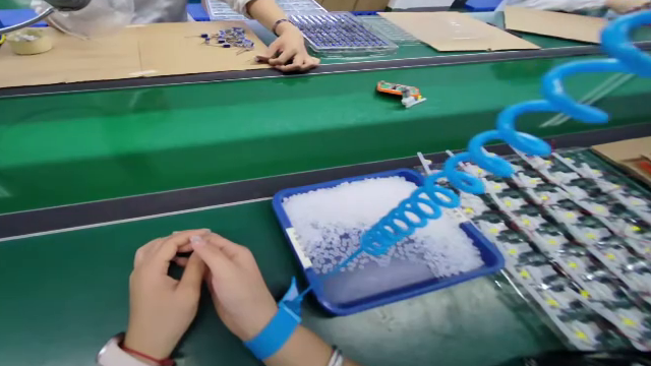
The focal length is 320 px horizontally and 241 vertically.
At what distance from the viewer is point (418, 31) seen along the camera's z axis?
0.940 meters

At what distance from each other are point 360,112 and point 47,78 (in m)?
0.627

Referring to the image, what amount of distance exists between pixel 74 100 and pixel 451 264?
0.698 meters

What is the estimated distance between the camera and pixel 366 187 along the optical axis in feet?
1.558

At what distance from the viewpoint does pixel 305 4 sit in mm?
1309

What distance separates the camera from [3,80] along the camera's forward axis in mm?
429

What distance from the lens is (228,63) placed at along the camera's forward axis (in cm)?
60.9

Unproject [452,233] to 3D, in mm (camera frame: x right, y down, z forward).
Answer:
(143, 72, 476)

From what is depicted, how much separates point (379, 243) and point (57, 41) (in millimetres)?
852

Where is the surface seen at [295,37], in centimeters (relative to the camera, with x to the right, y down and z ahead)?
(-5.4, -42.7, 64.9)

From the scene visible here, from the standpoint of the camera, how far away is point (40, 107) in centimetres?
49.8

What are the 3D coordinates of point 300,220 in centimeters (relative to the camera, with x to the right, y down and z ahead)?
(-3.4, 5.9, 42.6)

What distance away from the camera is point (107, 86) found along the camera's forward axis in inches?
19.62

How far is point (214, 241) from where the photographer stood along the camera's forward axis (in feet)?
1.128

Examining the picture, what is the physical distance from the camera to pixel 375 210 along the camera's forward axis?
462mm
